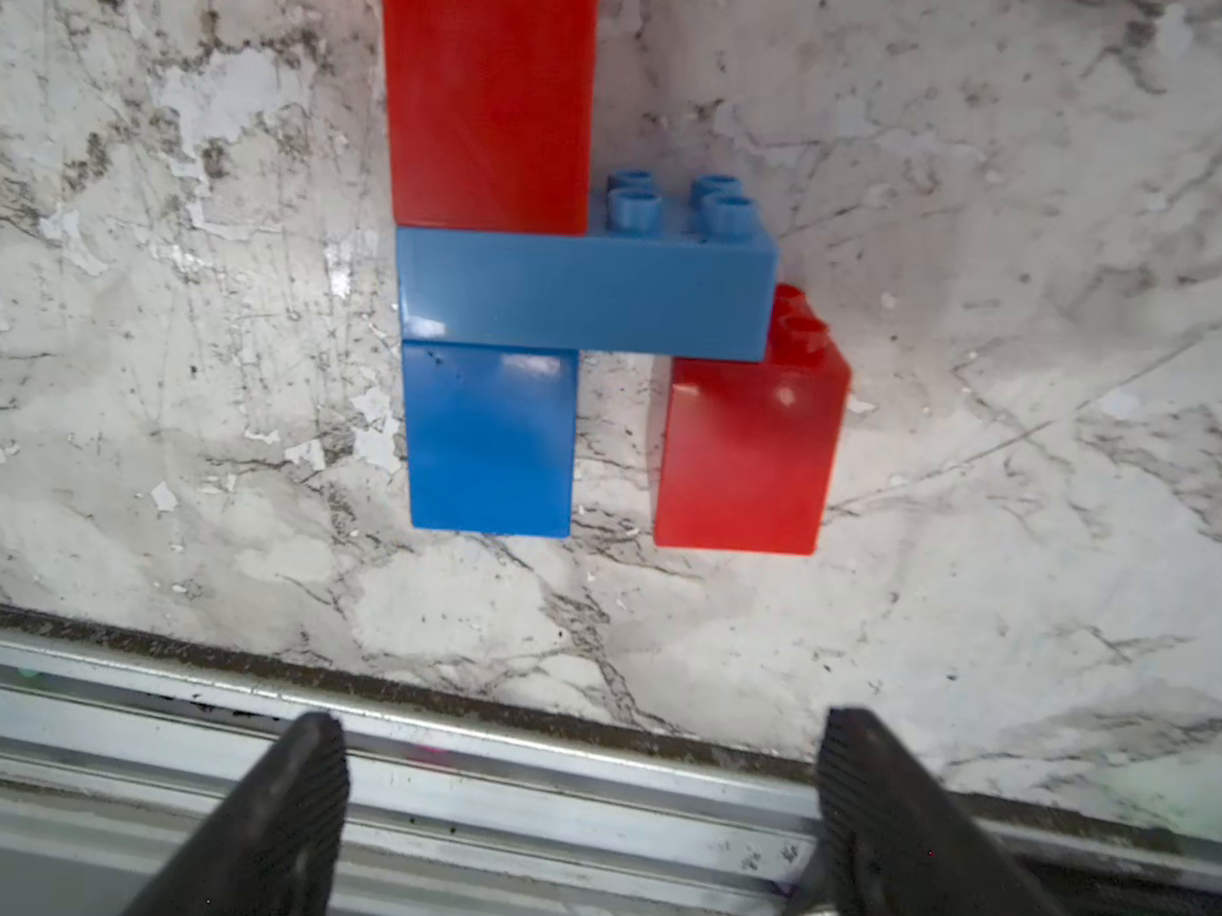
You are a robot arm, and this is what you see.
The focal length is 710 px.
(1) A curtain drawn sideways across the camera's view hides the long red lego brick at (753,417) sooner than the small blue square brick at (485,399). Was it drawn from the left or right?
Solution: right
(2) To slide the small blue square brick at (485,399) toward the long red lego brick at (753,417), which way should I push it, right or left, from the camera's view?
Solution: right
